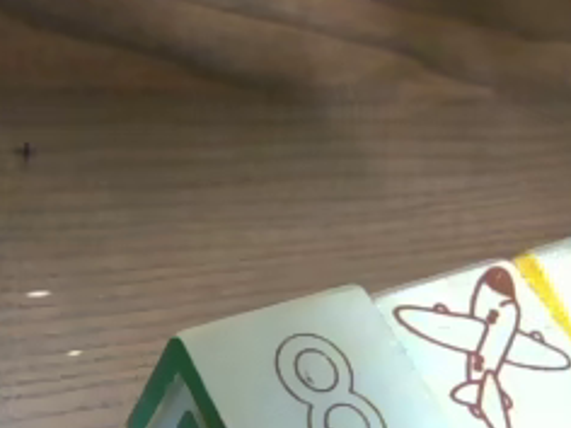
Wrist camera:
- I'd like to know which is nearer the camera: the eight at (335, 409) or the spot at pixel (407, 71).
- the eight at (335, 409)
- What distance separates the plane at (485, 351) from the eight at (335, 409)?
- 2.9 centimeters
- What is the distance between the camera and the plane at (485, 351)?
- 11.5 centimeters
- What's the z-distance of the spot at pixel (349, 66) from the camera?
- 24.7 centimeters
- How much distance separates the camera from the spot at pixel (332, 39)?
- 24.4 centimeters
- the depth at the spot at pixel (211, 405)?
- 9.0 centimeters
